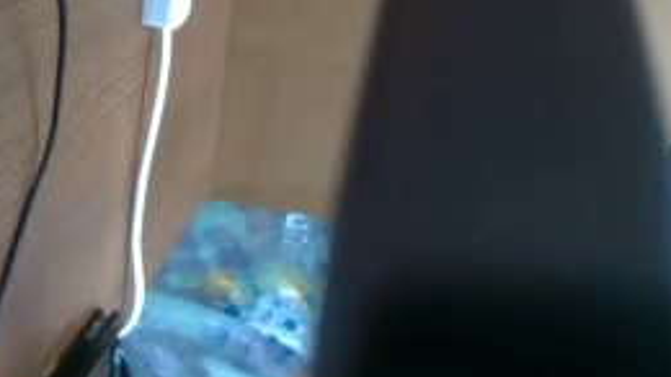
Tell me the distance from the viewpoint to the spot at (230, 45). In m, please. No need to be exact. 1.06 meters
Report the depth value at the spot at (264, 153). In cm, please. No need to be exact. 112 centimeters
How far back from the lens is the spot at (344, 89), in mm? 1070 millimeters
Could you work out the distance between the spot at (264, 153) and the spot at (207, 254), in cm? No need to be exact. 17 centimeters
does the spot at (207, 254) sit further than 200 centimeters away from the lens no
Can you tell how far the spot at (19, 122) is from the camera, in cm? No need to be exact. 51 centimeters
